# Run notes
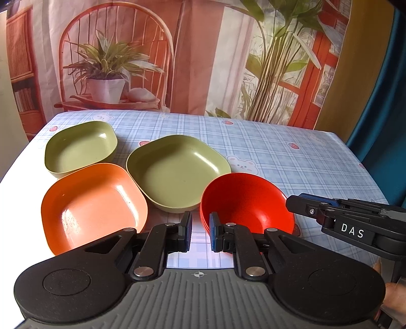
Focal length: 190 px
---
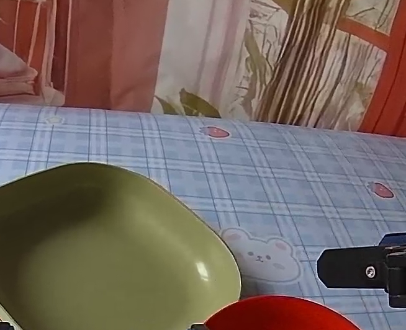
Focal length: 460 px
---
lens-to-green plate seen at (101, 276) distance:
27.8 cm
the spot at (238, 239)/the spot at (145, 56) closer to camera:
the spot at (238, 239)
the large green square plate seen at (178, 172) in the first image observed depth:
30.7 cm
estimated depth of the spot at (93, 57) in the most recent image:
52.5 cm
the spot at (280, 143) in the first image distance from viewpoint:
43.4 cm
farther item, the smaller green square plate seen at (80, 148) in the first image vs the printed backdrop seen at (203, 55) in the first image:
the printed backdrop
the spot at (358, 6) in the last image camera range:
52.3 cm
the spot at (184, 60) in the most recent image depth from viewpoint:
54.9 cm
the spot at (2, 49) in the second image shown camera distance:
49.5 cm
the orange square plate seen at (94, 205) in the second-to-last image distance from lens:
23.4 cm
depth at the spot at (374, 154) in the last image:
51.7 cm
